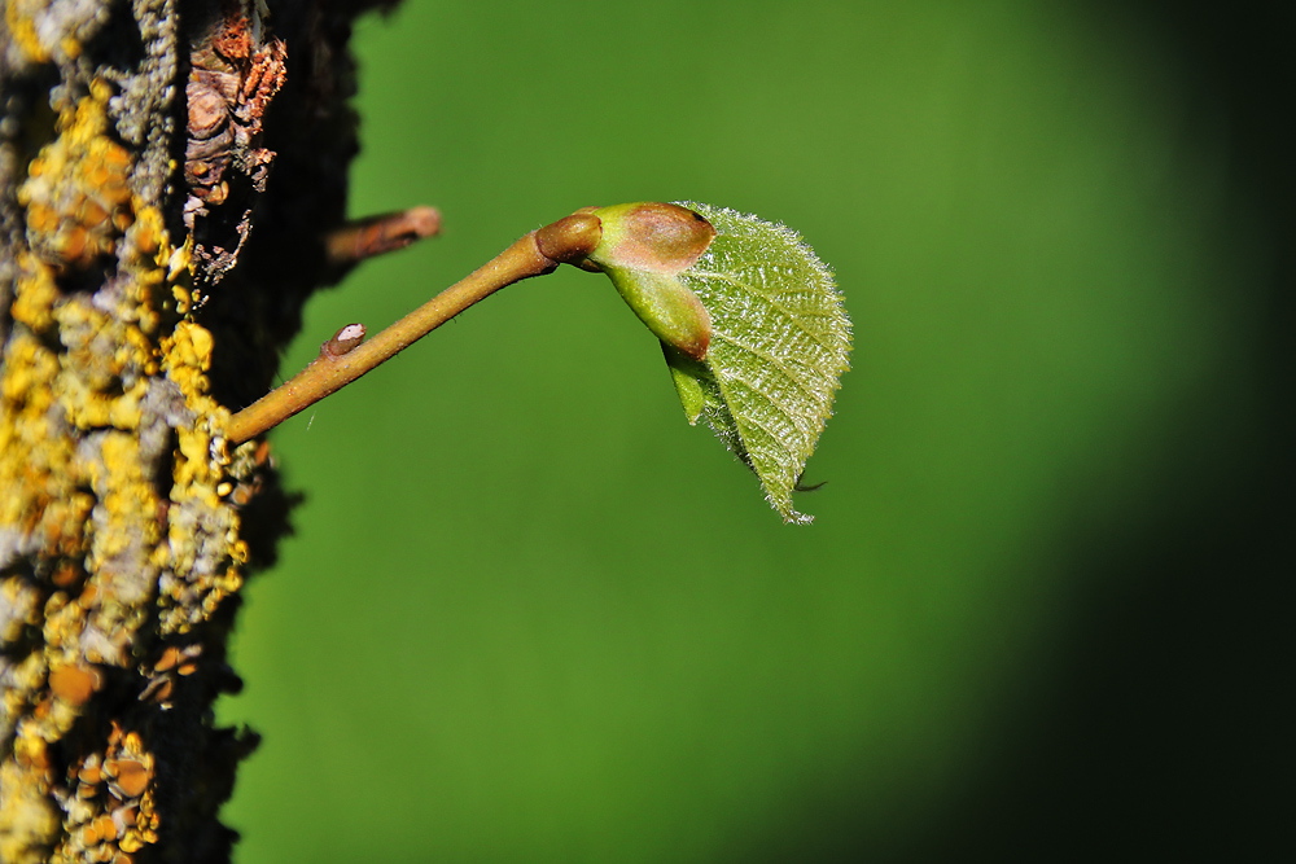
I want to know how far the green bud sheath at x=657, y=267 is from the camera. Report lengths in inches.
2.9 inches.
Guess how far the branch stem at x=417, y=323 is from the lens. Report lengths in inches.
2.8 inches.
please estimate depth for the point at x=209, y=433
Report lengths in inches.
2.9 inches.
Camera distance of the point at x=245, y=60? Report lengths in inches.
2.9 inches.
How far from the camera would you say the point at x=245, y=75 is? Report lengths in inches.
2.9 inches.
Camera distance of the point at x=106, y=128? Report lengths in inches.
2.6 inches.
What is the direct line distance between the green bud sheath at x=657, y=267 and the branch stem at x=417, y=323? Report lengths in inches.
0.5 inches.
